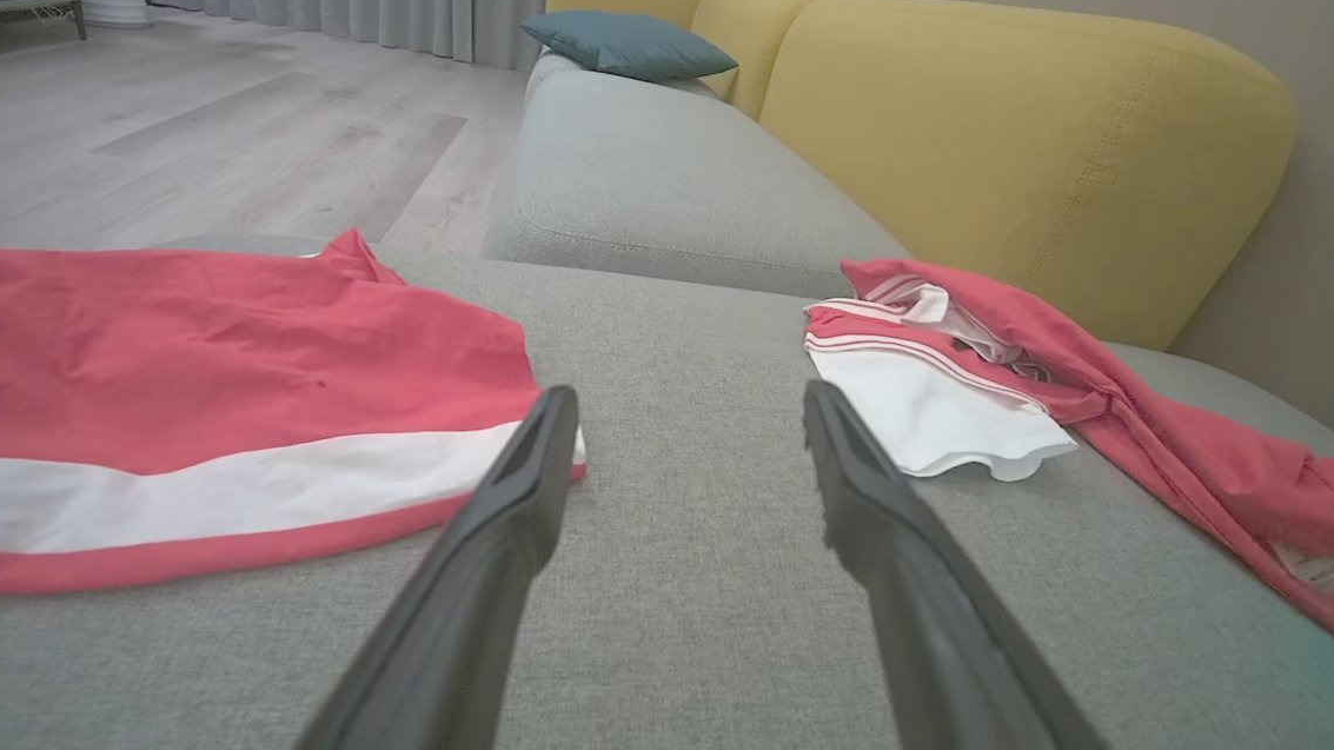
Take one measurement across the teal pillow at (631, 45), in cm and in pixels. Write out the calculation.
Physical size ≈ 64.7 cm
Edges: (523, 23), (735, 66)
Apparent size = sqrt((735 - 523)^2 + (66 - 23)^2) = 216 px
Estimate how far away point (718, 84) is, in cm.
188.6
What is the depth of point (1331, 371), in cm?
62.0
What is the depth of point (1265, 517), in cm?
29.3
